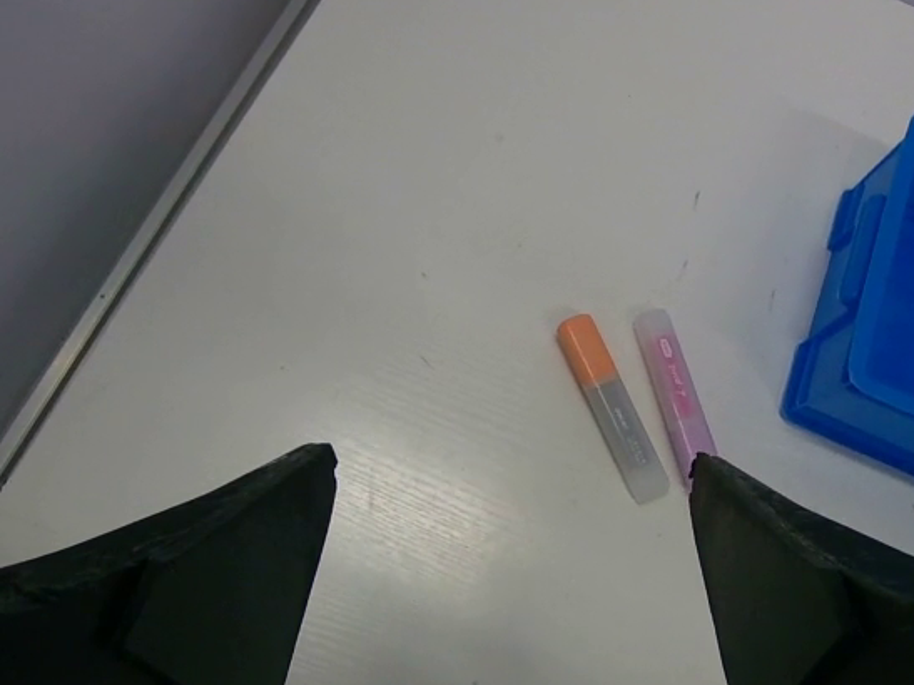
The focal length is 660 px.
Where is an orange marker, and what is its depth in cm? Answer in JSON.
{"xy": [610, 403], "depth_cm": 38.9}
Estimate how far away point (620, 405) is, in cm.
39.1
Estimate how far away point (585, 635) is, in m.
0.36
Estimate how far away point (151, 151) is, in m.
0.42
